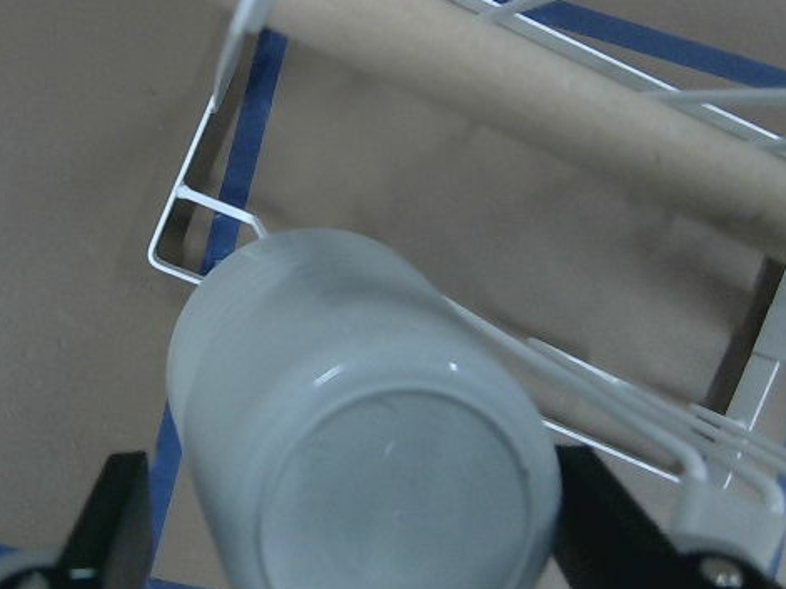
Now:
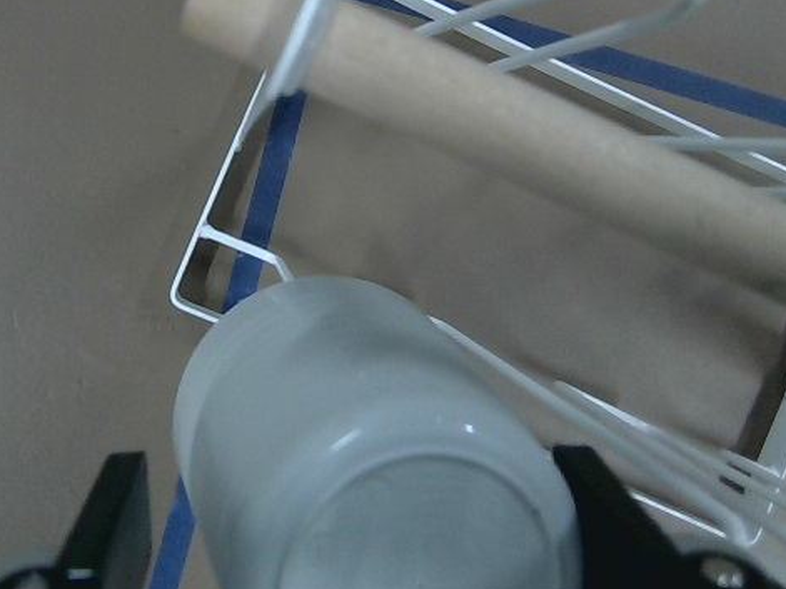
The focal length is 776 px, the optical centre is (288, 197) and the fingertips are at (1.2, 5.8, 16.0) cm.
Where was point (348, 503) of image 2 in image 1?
[325, 437]
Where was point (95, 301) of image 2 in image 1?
[72, 262]
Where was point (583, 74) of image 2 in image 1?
[554, 32]
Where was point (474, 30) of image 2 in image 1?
out of view
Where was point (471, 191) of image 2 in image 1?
[445, 151]
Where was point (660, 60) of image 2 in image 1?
[634, 21]
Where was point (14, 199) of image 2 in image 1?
out of view
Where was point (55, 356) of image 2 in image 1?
[33, 316]
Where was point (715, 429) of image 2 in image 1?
[684, 385]
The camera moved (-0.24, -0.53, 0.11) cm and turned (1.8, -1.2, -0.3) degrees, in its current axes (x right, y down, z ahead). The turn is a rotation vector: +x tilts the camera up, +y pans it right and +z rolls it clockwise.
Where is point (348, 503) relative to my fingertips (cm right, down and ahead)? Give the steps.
Same point in image 1: (325, 437)
Lens distortion: small
Corrected for the turn = (325, 437) rotated by (-1.8, 1.2, 0.3) degrees = (340, 465)
Shift in y = 465 - 503 = -38 px
Pixels from centre = 465 - 197 = 268 px
Depth = (focal length × move down - pixels from centre × move ahead) / shift = (776 × (-0.53) - 268 × 0.11) / (-38) = (-411.28 - 29.48) / (-38) = -440.76 / (-38) = 11.6 cm
Right of the camera = (x - centre x) × depth / focal length = (348 - 288) × 11.6 / 776 = 0.9 cm
Down from the camera = (y - centre y) × depth / focal length = (503 - 197) × 11.6 / 776 = 4.6 cm
From the fingertips = (right, down, depth) - fingertips = (0.9, 4.6, 11.6) - (1.2, 5.8, 16.0) = (-0.3, -1.2, -4.4) cm
If I closed now, would that point be between the fingertips? maybe
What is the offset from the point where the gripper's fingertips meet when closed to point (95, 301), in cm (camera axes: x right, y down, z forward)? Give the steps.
Same point in image 1: (72, 262)
Lens distortion: small
Corrected for the turn = (72, 262) rotated by (-1.8, 1.2, 0.3) degrees = (88, 285)
Shift in y = 285 - 301 = -16 px
Pixels from centre = 285 - 197 = 88 px
Depth = (focal length × move down - pixels from centre × move ahead) / shift = (776 × (-0.53) - 88 × 0.11) / (-16) = (-411.28 - 9.68) / (-16) = -420.96 / (-16) = 26.3 cm
Right of the camera = (x - centre x) × depth / focal length = (95 - 288) × 26.3 / 776 = -6.5 cm
Down from the camera = (y - centre y) × depth / focal length = (301 - 197) × 26.3 / 776 = 3.5 cm
From the fingertips = (right, down, depth) - fingertips = (-6.5, 3.5, 26.3) - (1.2, 5.8, 16.0) = (-7.7, -2.3, 10.3) cm
If I closed now, would that point be between the fingertips? no
